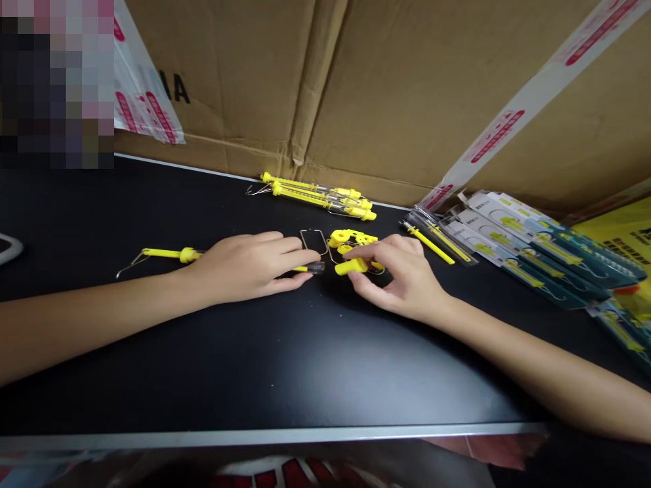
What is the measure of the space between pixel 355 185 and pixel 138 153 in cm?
33.8

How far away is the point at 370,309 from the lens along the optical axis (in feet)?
0.826

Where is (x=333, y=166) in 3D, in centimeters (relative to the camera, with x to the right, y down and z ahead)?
(1.1, -16.1, 35.7)

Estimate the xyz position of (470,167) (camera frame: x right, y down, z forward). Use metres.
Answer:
(0.221, -0.155, 0.361)

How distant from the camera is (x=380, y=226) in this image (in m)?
0.373

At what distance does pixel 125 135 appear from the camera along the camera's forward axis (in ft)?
0.975

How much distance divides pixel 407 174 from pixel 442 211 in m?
0.135

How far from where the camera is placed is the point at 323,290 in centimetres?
24.8

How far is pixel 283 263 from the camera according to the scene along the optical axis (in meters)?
0.200

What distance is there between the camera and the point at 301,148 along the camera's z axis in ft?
1.057

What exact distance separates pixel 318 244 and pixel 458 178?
0.913ft

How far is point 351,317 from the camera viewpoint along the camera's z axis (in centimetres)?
25.6

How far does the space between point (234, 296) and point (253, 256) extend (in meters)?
0.053

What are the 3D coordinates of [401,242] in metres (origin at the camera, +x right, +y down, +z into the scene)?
(0.079, -0.001, 0.237)

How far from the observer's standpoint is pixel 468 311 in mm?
234

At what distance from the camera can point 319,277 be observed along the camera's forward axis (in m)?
0.249

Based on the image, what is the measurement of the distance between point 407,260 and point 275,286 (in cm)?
13.2
